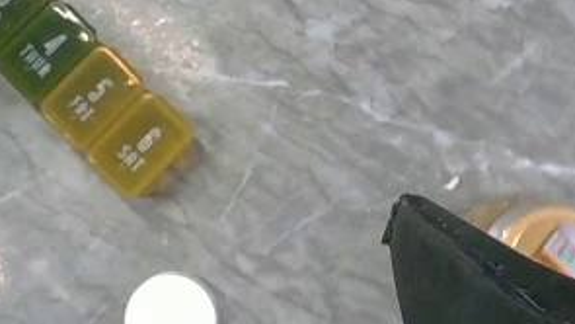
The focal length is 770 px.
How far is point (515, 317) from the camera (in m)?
0.090
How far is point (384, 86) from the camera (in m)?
0.340
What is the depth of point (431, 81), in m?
0.338
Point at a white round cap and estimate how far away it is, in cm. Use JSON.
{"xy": [172, 315], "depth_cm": 32.2}
